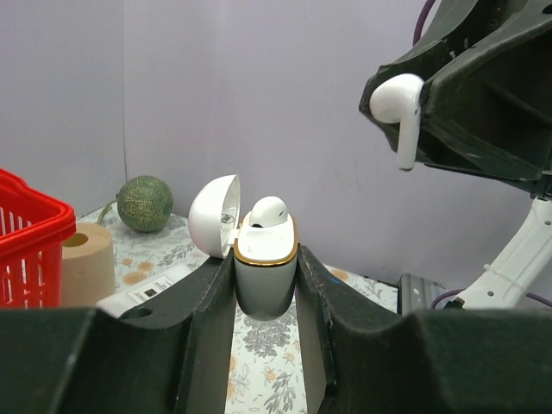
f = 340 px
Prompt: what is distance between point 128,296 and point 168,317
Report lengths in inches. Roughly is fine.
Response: 19 in

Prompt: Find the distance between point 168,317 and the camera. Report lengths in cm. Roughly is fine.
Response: 7 cm

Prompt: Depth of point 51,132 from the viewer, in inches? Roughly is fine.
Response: 26 in

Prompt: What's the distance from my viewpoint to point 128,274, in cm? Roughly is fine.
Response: 62 cm

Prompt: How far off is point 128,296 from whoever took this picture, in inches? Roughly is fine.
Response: 20 in

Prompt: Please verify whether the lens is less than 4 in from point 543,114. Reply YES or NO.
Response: NO

